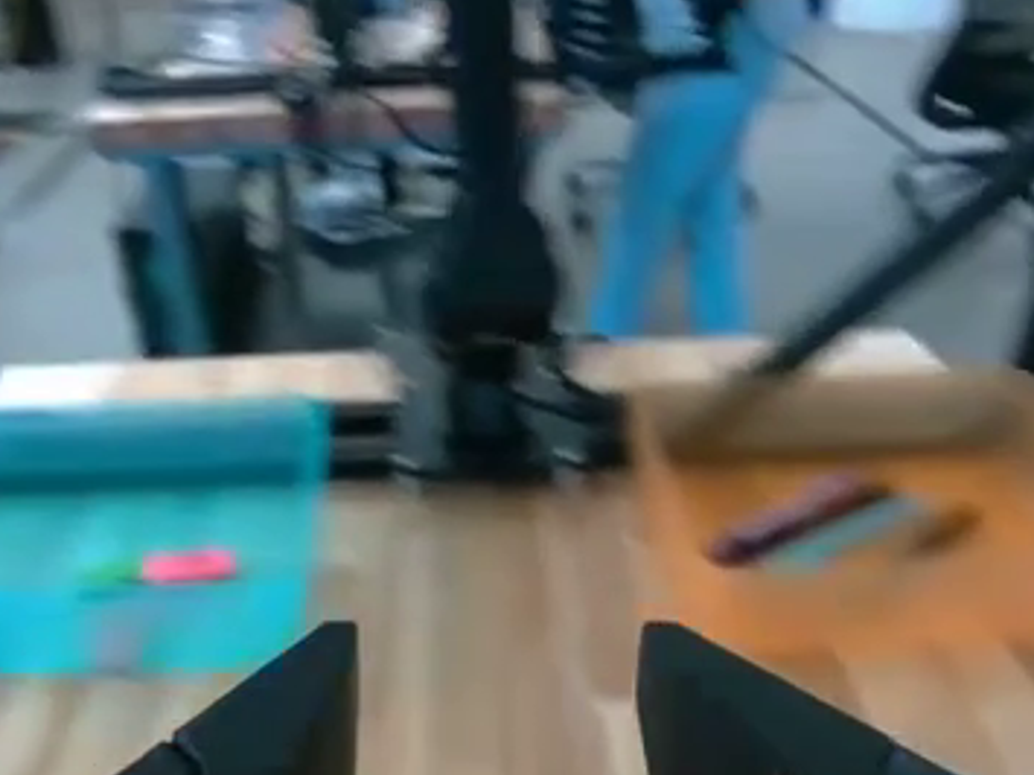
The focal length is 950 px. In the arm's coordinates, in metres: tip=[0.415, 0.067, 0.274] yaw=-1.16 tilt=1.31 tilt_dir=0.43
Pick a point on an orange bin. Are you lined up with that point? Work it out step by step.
Orange bin: pixel (910, 610)
Where the gripper would land if it went straight down: below the image
Error right in the image ≈ 0.219 m
Error up in the image ≈ 0.287 m
Image right, in the arm's axes = (cos(yaw), sin(yaw)) = (cos(-1.16), sin(-1.16)) = (0.399, -0.917)
Image up, in the arm's axes = (-sin(yaw), cos(yaw)) = (0.917, 0.399)
Move = error right * image right + error up * image up = 0.219 * (0.399, -0.917) + 0.287 * (0.917, 0.399) = (0.351, -0.086) m
Target = tip + move = (0.415, 0.067) + (0.351, -0.086) = (0.766, -0.019) m
Distance to move = sqrt(0.351^2 + (-0.086)^2) = 0.361 m
Lined up (within 0.02 m)? 0.361 >= 0.02, so no
